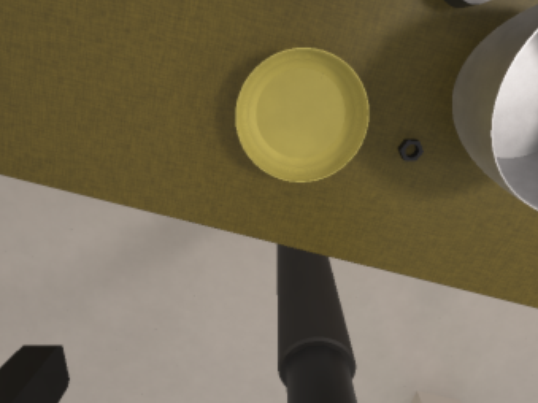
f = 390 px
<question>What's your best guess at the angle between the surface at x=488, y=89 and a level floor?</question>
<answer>89 deg</answer>
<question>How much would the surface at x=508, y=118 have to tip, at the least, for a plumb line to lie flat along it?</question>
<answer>90 deg</answer>
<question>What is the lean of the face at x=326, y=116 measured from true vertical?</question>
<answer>90 deg</answer>
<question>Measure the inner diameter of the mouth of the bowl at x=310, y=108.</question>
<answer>4.5 inches</answer>
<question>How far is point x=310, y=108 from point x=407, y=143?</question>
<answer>3.8 inches</answer>
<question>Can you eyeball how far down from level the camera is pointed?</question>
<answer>69 deg</answer>
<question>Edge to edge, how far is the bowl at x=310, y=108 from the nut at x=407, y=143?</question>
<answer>1.8 inches</answer>
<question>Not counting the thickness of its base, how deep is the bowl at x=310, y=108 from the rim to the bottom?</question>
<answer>0.9 inches</answer>
